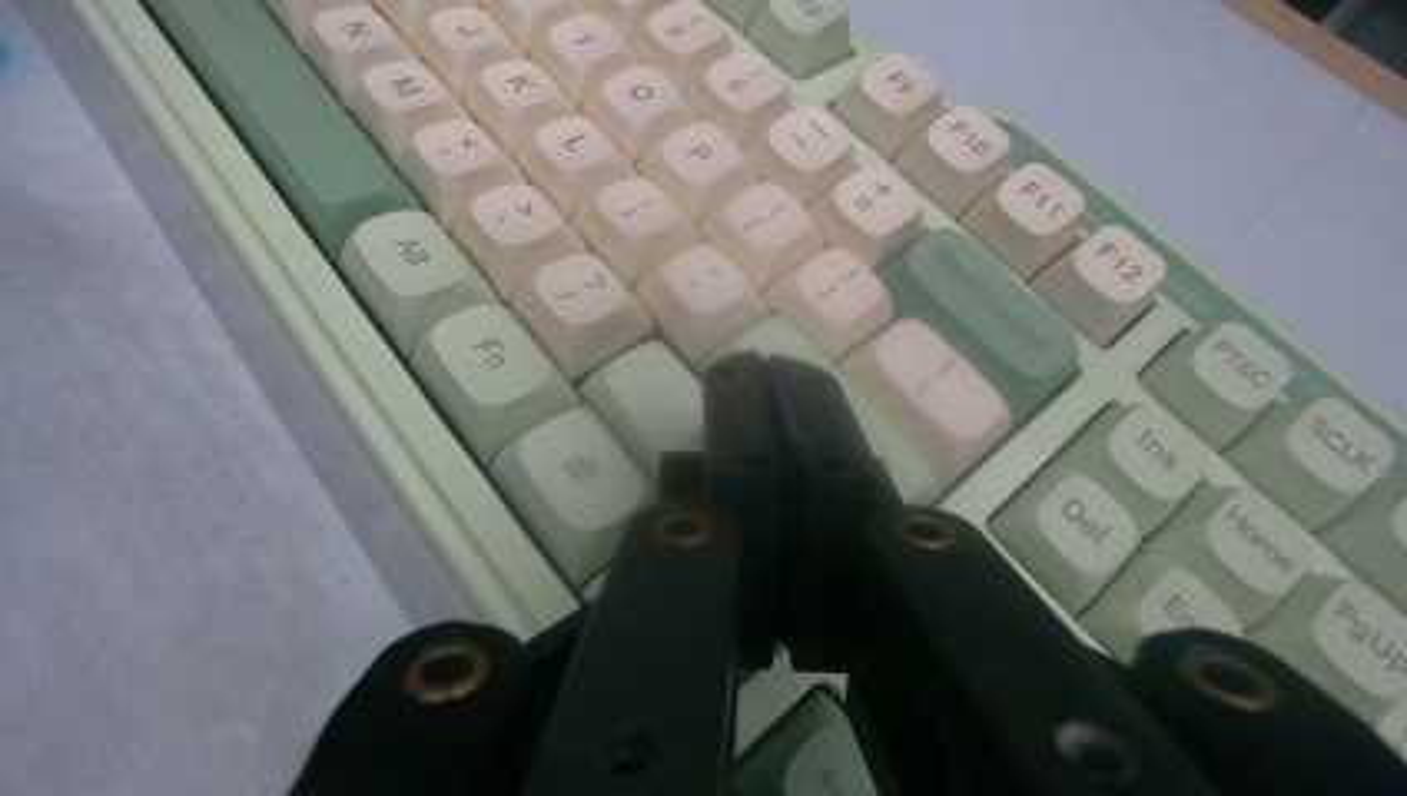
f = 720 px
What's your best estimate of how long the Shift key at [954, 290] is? 3.6 centimetres
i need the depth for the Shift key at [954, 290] 12.6 centimetres
